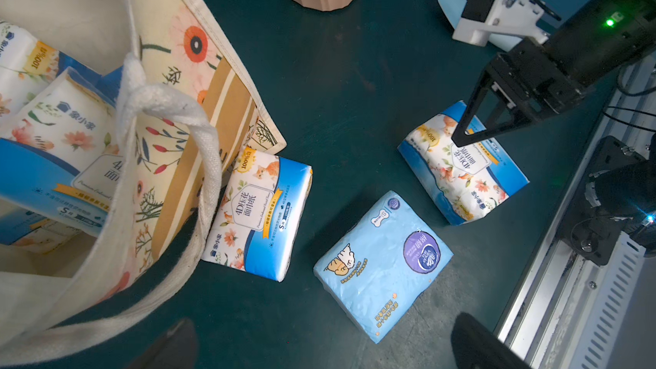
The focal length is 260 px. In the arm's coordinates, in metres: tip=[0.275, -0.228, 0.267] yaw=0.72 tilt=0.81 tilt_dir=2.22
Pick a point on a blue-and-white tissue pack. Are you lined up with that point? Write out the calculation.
Blue-and-white tissue pack: pixel (384, 263)
Going straight down, the gripper lands at: (308, 279)
Error right in the picture ≈ 0.084 m
Error up in the picture ≈ 0.017 m
Picture right, in the arm's axes = (cos(yaw), sin(yaw)) = (cos(0.72), sin(0.72)) = (0.752, 0.659)
Picture up, in the arm's axes = (-sin(yaw), cos(yaw)) = (-0.659, 0.752)
Move = error right × picture right + error up × picture up = 0.084 × (0.752, 0.659) + 0.017 × (-0.659, 0.752) = (0.052, 0.068) m
Goal = tip + move = (0.275, -0.228) + (0.052, 0.068) = (0.327, -0.160) m
Length of the move = √(0.052² + 0.068²) = 0.086 m
Lined up (within 0.02 m)? 0.086 ≥ 0.02, so no
